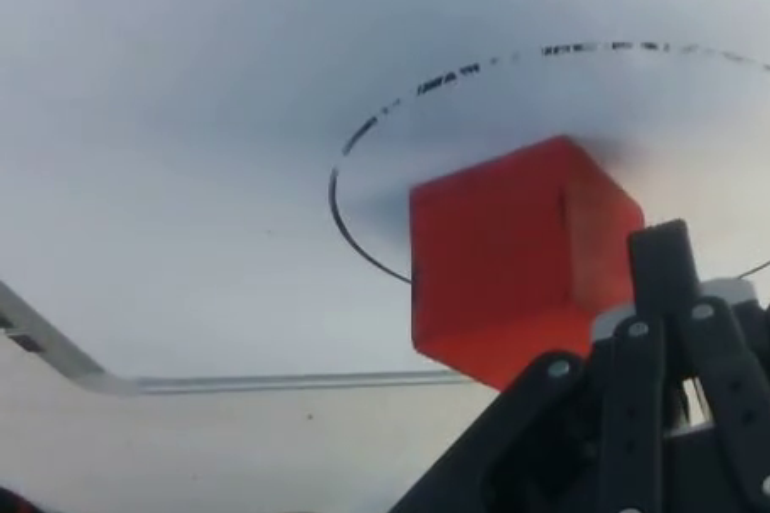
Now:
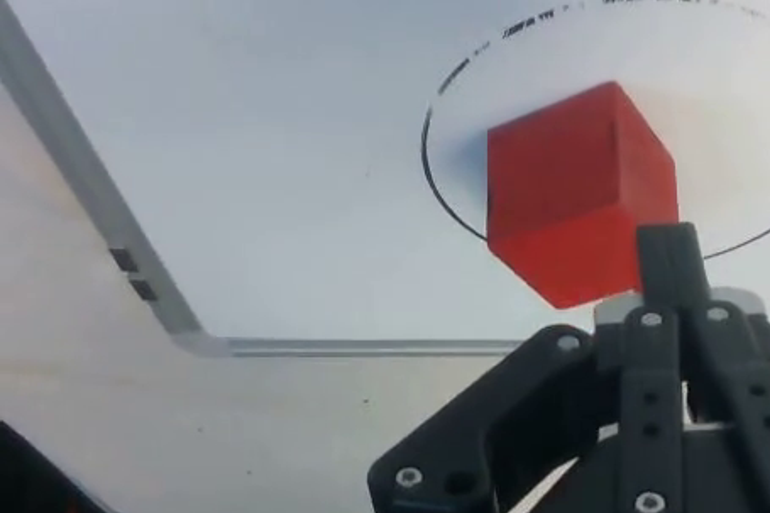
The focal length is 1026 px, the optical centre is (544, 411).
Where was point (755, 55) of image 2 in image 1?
[742, 101]
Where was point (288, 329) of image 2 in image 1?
[206, 369]
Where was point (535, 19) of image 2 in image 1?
[456, 74]
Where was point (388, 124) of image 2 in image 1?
[286, 183]
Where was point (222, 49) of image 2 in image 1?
[58, 116]
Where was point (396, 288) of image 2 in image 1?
[325, 331]
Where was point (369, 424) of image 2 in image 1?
[317, 435]
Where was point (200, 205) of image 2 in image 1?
[73, 266]
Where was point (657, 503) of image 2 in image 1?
moved
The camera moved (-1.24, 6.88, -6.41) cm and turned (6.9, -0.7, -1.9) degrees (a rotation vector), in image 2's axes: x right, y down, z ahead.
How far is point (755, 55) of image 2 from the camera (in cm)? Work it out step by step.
In image 1: (742, 101)
Lens distortion: small
With the camera's turn undone = (742, 101) rotated by (-6.9, 0.7, 1.9) degrees = (757, 238)
Disparity in y = 238 - 55 = 183 px
Pixels from centre = 238 - 411 = -173 px
Depth = (focal length * move down - pixels from centre * move ahead) / disparity = (1026 * 6.88 - (-173) * (-6.41)) / 183 = (7058.88 - 1108.93) / 183 = 5949.95 / 183 = 32.5 cm
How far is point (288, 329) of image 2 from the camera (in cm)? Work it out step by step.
In image 1: (206, 369)
Lens distortion: small
With the camera's turn undone = (206, 369) rotated by (-6.9, 0.7, 1.9) degrees = (219, 482)
Disparity in y = 482 - 329 = 153 px
Pixels from centre = 482 - 411 = 71 px
Depth = (focal length * move down - pixels from centre * move ahead) / disparity = (1026 * 6.88 - 71 * (-6.41)) / 153 = (7058.88 - (-455.11)) / 153 = 7513.99 / 153 = 49.1 cm
